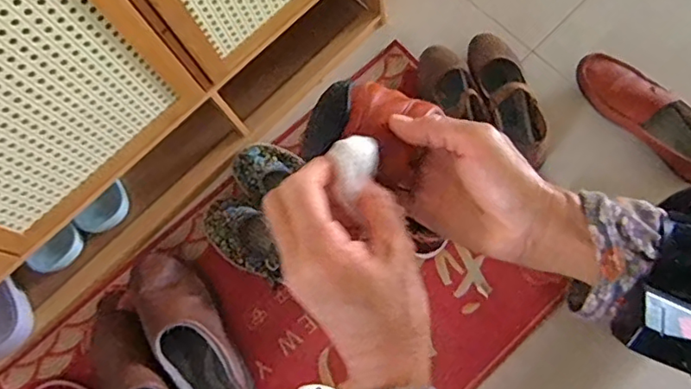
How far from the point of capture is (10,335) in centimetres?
85.2

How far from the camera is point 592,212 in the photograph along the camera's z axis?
1.012ft

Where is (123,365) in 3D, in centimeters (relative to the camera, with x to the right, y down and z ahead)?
(-28.0, 21.8, 77.7)

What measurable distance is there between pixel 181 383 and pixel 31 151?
0.351m

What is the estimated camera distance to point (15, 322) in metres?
0.857

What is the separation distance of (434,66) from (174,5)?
1.342ft

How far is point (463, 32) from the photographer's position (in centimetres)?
98.2

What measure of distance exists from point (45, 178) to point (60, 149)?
0.038 metres

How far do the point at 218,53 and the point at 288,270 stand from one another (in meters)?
0.465

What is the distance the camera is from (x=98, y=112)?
0.642 metres

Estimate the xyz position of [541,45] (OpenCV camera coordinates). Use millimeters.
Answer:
(327, -248, 908)

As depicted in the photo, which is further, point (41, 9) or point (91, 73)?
point (91, 73)

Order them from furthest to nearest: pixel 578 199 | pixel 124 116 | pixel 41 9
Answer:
pixel 124 116
pixel 41 9
pixel 578 199

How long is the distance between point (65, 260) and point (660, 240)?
2.676ft

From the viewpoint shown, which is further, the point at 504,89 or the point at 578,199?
the point at 504,89

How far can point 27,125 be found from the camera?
58.9 cm

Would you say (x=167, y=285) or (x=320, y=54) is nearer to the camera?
(x=167, y=285)

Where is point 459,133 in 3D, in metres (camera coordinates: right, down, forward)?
(0.068, -0.036, 0.327)

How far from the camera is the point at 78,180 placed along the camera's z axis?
27.10 inches

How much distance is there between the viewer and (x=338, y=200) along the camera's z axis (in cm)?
33.7

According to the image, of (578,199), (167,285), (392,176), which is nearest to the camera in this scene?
(578,199)

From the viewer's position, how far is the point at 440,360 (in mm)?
798

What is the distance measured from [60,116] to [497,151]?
0.475m
